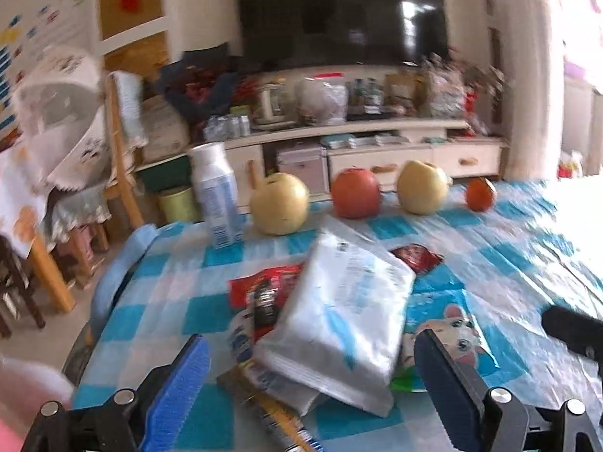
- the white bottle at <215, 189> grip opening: 5.3 cm
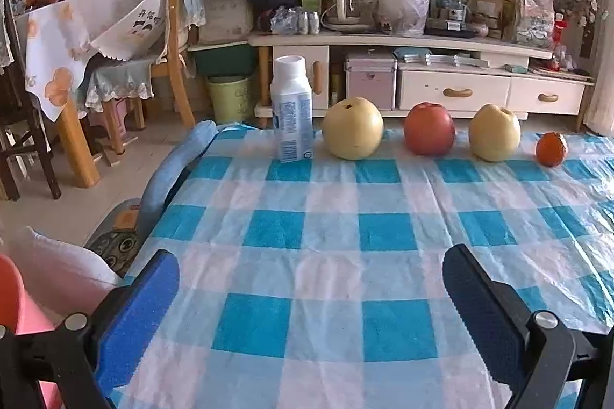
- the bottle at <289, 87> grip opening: 4.7 cm
